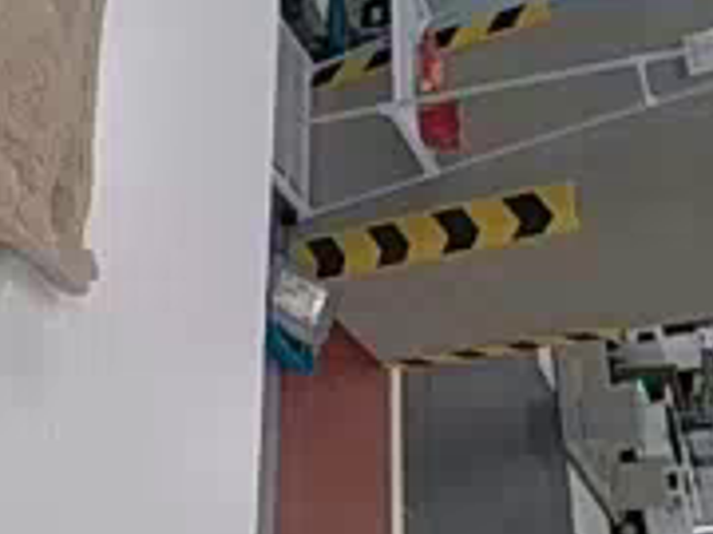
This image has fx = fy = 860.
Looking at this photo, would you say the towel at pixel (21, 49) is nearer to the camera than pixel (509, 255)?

yes

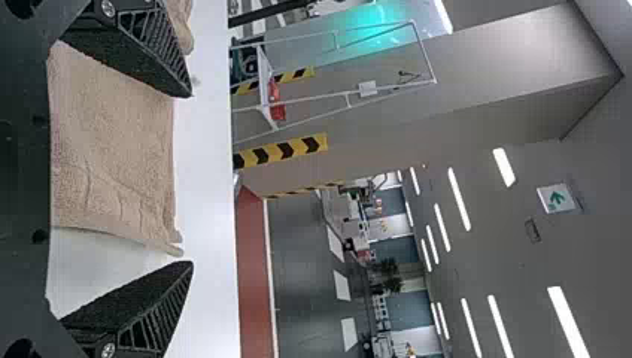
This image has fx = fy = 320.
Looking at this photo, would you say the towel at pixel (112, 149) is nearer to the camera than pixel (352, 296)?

yes

